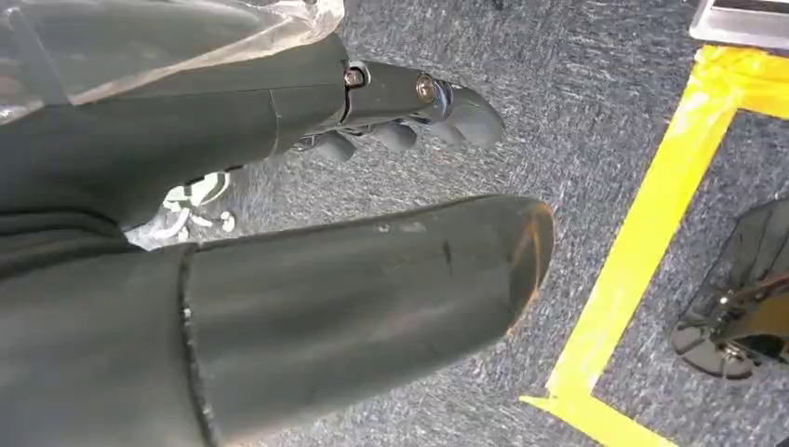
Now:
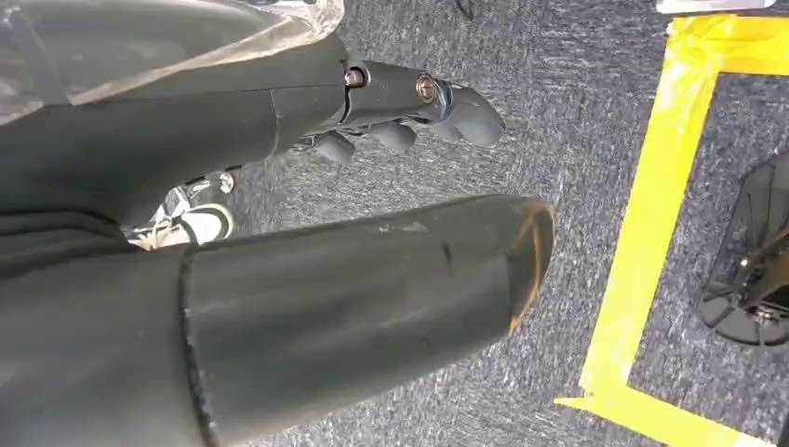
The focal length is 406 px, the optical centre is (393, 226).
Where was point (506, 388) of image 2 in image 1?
[476, 379]
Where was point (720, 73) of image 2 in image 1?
[739, 109]
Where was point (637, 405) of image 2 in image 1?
[597, 414]
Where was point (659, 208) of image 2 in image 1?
[652, 232]
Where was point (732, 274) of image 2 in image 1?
[709, 307]
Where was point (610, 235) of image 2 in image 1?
[601, 251]
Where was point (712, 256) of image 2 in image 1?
[694, 287]
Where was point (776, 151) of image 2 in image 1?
[776, 196]
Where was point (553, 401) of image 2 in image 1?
[518, 398]
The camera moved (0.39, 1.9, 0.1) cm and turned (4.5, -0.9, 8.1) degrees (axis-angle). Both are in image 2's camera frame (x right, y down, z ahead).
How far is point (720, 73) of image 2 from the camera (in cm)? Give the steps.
Match in image 1: (739, 109)
Lens distortion: small
Without the rotation = (739, 109) rotated by (-4.5, 0.9, -8.1) degrees = (724, 94)
Parallax in y = 94 - 73 = 21 px
Pixels from centre = 94 - 226 = -132 px
Depth = (focal length * move down - pixels from centre * move ahead) / parallax = (406 * 1.9 - (-132) * 0.1) / 21 = (771.4 - (-13.2)) / 21 = 784.6 / 21 = 37.4 cm
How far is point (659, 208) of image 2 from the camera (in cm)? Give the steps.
Match in image 1: (652, 232)
Lens distortion: small
Without the rotation = (652, 232) rotated by (-4.5, 0.9, -8.1) degrees = (662, 227)
Parallax in y = 227 - 208 = 19 px
Pixels from centre = 227 - 226 = 1 px
Depth = (focal length * move down - pixels from centre * move ahead) / parallax = (406 * 1.9 - 1 * 0.1) / 19 = (771.4 - 0.1) / 19 = 771.3 / 19 = 40.6 cm
